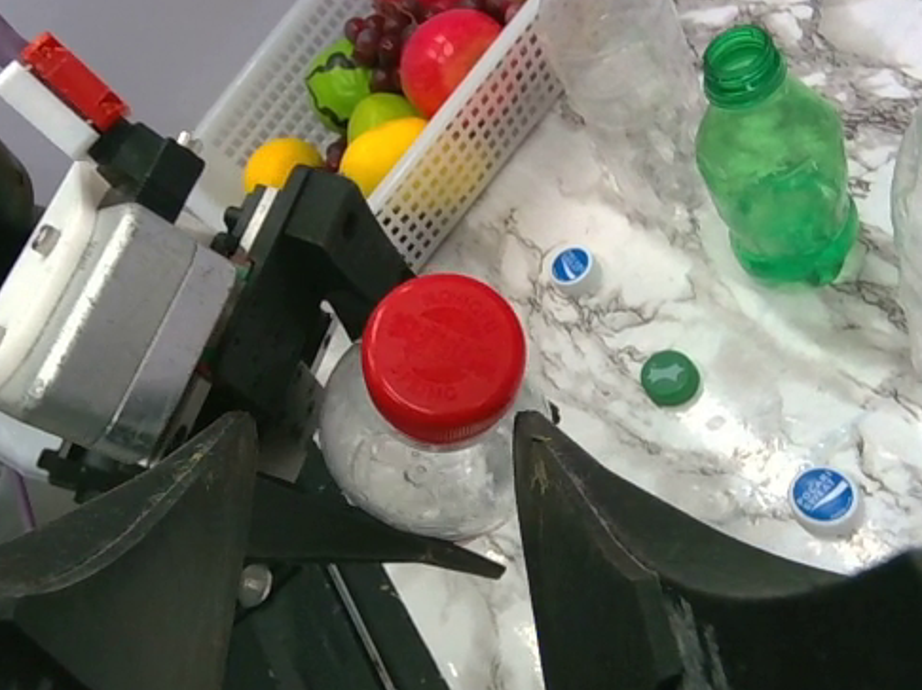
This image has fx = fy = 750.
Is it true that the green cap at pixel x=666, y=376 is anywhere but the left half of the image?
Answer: Yes
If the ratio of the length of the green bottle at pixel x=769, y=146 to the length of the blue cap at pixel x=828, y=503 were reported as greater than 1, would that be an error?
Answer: No
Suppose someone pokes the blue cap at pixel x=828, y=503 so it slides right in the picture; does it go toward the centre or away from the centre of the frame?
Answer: Away from the centre
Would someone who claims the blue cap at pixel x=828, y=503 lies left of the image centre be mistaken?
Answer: Yes
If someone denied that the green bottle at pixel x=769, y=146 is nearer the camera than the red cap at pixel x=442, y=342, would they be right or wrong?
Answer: Right
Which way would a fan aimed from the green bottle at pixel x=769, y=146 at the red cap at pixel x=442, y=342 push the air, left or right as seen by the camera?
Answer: Left
